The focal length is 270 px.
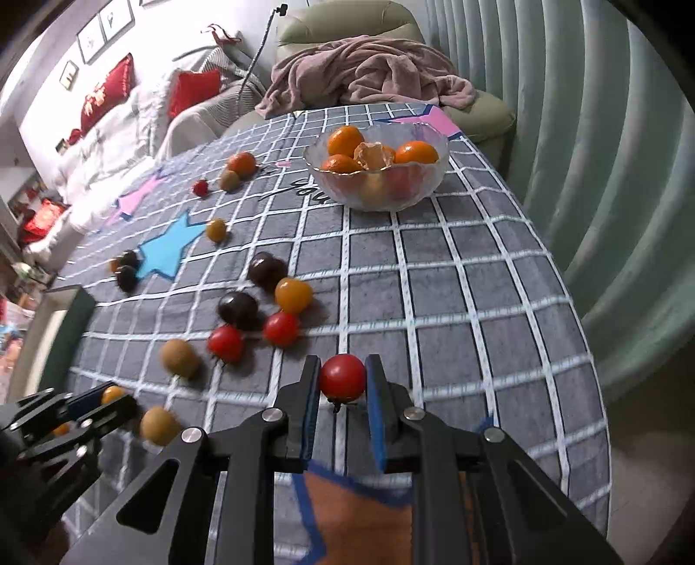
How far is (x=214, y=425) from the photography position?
0.13 meters

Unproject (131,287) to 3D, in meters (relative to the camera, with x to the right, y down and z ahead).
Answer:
(-0.225, -0.010, 0.223)

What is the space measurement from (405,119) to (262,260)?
0.36 m

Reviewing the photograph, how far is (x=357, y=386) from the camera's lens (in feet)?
0.33

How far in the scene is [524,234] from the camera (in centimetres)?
17.3

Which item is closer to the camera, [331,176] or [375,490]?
[375,490]

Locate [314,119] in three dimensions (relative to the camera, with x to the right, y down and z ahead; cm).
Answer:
(-4.9, -33.6, 42.4)

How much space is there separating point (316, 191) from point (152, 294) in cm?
19.2

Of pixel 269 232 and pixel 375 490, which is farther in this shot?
pixel 269 232

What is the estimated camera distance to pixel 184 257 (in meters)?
0.23

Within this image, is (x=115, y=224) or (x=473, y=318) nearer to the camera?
(x=473, y=318)

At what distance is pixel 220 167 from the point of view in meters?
0.37

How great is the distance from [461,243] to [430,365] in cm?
9.9

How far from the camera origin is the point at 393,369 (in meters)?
0.14

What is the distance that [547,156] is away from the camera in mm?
475

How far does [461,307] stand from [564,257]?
631 mm

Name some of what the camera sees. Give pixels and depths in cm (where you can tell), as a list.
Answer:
- green curtain (587, 131)
- red cherry tomato (342, 376): 10.0 cm
- pink blanket (369, 74): 62.4 cm
- glass bowl (380, 175)
- orange tomato (293, 296): 15.8 cm

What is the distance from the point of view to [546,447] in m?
0.09
